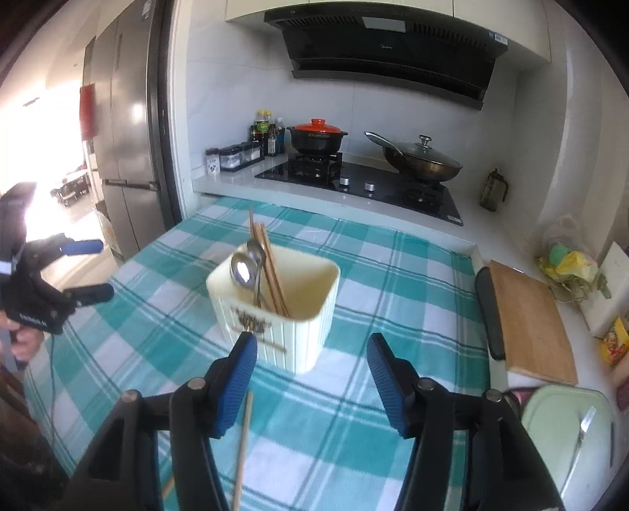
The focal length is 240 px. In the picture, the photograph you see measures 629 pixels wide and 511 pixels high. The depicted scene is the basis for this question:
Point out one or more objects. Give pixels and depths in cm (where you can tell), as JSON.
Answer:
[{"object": "pale green tray", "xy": [550, 444]}, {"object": "fridge", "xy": [125, 149], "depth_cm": 80.9}, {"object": "stove", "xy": [354, 181], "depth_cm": 85.0}, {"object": "wooden cutting board", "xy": [527, 326]}, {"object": "cream utensil holder", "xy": [283, 314]}]

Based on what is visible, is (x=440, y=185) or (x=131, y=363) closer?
(x=131, y=363)

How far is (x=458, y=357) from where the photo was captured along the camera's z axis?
1.175 feet

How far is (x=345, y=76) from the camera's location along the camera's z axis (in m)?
0.813

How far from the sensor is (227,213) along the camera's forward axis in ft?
2.376

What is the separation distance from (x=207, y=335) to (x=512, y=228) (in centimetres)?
102.6

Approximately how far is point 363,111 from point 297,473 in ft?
4.215

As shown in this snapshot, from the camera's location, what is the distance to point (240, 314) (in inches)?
11.42

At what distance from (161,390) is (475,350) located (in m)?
0.553

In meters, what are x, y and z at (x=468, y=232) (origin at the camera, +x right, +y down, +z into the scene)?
(0.490, -0.124, 0.628)

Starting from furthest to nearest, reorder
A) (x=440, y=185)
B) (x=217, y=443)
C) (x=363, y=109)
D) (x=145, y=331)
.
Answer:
(x=363, y=109) > (x=440, y=185) > (x=145, y=331) > (x=217, y=443)

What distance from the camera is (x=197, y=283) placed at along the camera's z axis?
18.71 inches

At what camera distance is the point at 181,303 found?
1.406 feet

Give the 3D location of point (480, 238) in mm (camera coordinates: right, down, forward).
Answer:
(522, -104, 606)

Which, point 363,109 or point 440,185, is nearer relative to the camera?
point 440,185

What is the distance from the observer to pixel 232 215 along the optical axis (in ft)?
2.334

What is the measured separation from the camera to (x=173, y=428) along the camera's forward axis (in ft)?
0.169

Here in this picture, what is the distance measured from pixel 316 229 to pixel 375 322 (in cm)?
33.5
